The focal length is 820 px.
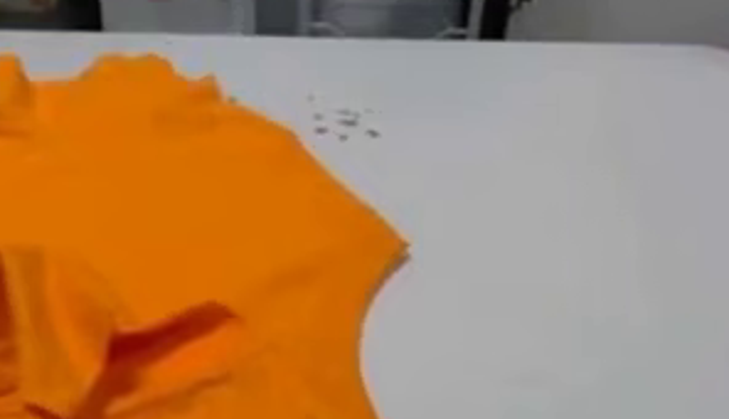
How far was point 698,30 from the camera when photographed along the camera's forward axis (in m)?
2.024

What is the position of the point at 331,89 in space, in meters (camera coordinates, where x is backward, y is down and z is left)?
(-0.521, -0.073, 0.023)

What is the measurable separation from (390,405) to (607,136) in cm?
26.6

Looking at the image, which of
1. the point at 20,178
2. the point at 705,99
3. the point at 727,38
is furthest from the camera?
the point at 727,38

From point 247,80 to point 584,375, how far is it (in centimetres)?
31.1

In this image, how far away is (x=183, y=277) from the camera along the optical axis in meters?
0.326

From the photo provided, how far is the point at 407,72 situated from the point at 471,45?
7.4 cm

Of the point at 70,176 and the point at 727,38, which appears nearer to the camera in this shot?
the point at 70,176

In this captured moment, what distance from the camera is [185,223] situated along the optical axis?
1.196 ft

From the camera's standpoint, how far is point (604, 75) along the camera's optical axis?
573mm

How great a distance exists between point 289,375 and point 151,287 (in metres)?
0.080

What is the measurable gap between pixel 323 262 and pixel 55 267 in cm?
11.8

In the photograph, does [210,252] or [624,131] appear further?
[624,131]

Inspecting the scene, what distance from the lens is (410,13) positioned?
1.943 m

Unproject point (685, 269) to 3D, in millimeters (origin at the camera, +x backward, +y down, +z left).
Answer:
(-368, 27, -133)

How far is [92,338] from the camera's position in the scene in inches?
10.11

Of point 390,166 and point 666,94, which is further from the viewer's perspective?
point 666,94

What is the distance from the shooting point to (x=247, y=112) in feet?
1.546

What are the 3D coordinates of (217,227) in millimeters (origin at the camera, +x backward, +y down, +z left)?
(-362, 8, 66)

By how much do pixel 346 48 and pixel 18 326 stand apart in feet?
1.280

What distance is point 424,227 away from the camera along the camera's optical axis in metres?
0.381

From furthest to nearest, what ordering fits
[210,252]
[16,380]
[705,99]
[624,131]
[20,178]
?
[705,99] > [624,131] > [20,178] > [210,252] > [16,380]

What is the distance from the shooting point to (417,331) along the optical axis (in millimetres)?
311
